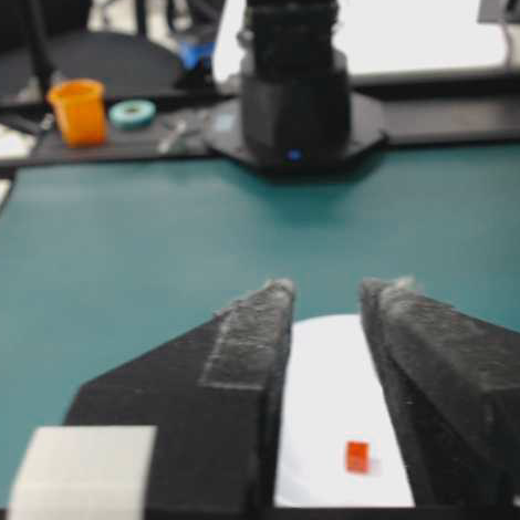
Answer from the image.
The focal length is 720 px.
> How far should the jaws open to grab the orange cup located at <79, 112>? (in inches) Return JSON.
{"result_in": 2.2}
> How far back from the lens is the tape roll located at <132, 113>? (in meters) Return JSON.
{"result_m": 0.861}
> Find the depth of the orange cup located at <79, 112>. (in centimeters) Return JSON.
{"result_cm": 79.0}
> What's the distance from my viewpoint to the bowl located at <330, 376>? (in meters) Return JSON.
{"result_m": 0.468}
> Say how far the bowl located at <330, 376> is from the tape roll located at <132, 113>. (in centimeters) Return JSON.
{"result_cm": 51.1}
